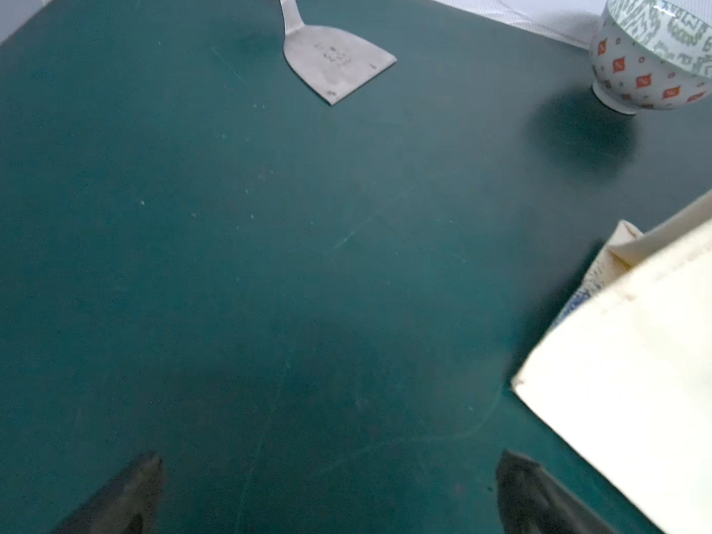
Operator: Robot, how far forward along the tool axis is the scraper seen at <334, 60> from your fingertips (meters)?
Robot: 0.266
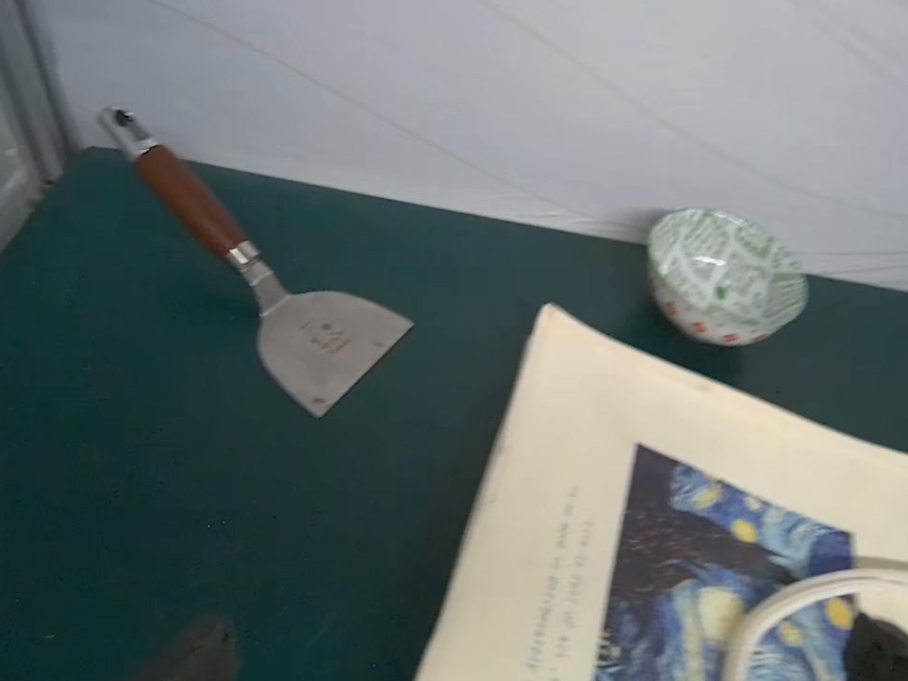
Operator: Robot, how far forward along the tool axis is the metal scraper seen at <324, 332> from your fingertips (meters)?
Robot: 0.302
